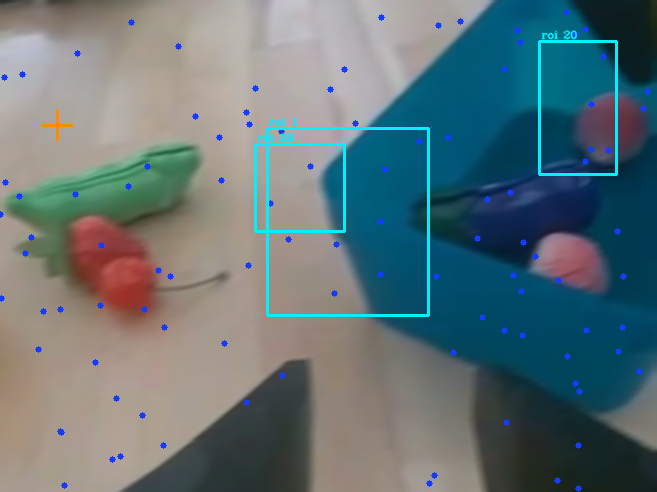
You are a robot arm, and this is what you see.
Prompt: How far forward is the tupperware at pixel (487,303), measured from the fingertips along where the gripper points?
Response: Around 10.1 cm to go.

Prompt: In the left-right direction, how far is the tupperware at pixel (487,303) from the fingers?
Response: Maybe 4.2 cm to the right.

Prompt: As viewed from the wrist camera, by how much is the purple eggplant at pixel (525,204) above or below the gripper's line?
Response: About 0.1 cm up.

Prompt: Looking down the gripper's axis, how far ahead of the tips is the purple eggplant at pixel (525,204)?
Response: 16.2 cm ahead.

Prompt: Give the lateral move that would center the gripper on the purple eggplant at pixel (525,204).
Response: About 7.0 cm to the right.

